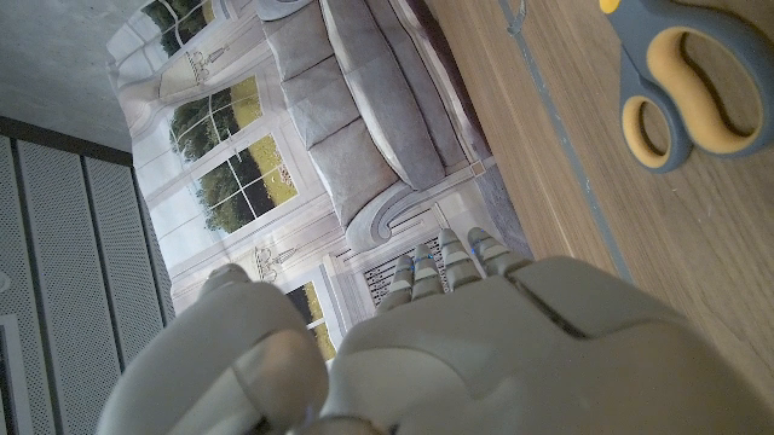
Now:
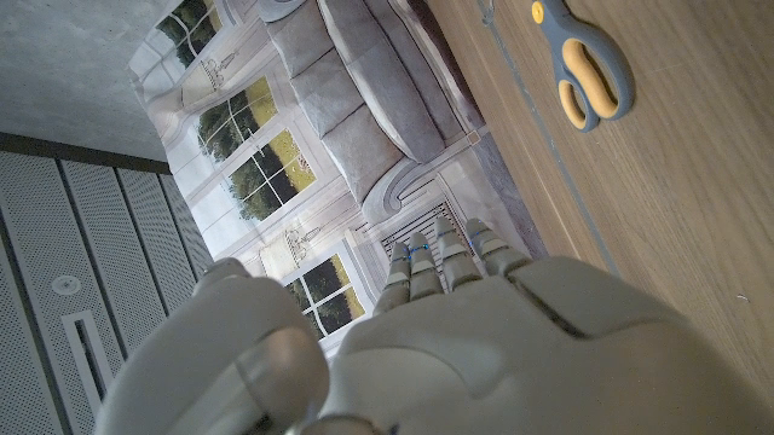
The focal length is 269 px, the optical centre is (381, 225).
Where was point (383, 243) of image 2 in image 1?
[367, 275]
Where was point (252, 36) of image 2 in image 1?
[246, 33]
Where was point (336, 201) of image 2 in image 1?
[318, 221]
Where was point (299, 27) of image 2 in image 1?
[298, 29]
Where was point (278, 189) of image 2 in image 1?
[253, 199]
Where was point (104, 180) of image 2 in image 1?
[63, 167]
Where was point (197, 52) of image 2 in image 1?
[184, 42]
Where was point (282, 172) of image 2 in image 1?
[259, 181]
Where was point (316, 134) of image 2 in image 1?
[302, 144]
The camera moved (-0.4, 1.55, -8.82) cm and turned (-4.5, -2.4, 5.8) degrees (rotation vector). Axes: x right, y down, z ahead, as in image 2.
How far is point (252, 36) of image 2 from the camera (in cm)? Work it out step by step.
In image 1: (246, 33)
Lens distortion: small, but non-square pixels can throw off triangulation
Depth ≈ 80.8 cm
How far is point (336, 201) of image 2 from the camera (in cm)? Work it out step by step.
In image 1: (318, 221)
Lens distortion: small
Corrected for the turn = (318, 221) rotated by (4.5, 2.4, -5.8) degrees = (328, 206)
Disparity in x = 328 − 336 = -8 px, too small to triangulate
Depth ≈ 74.0 cm
